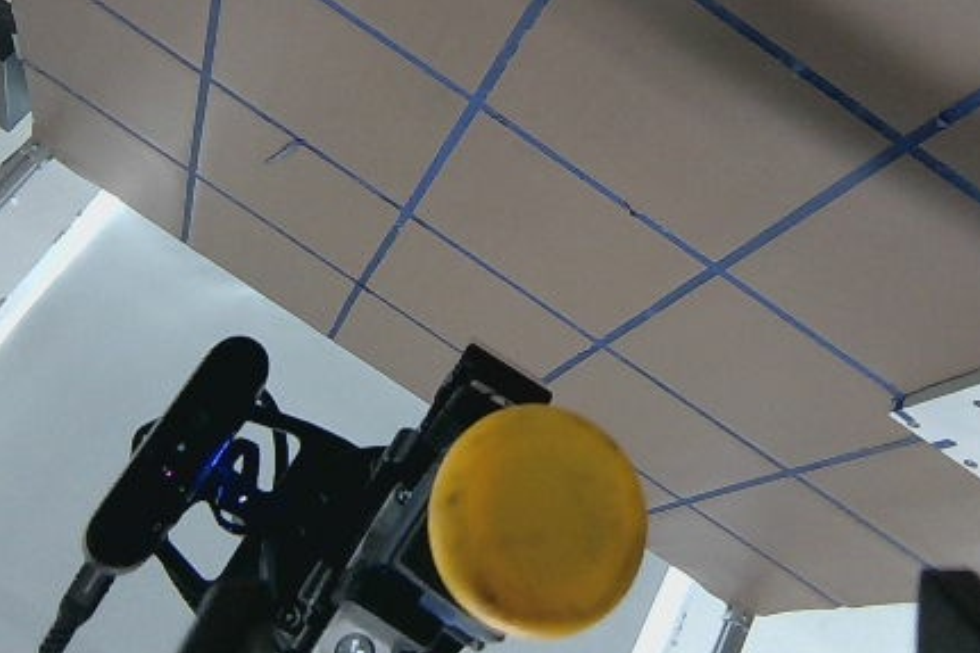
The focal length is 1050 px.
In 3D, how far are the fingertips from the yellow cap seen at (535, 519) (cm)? 1.5 centimetres in a straight line.
